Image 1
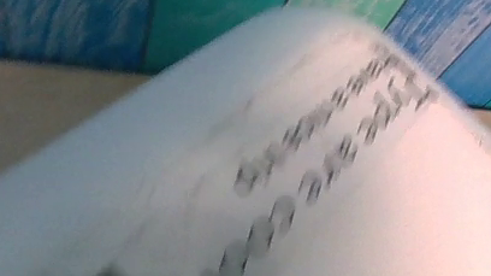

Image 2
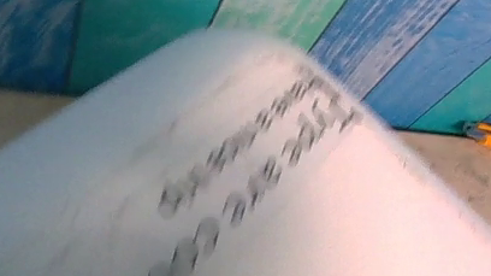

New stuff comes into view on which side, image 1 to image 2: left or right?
Right

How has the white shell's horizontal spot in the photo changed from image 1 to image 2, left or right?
Left

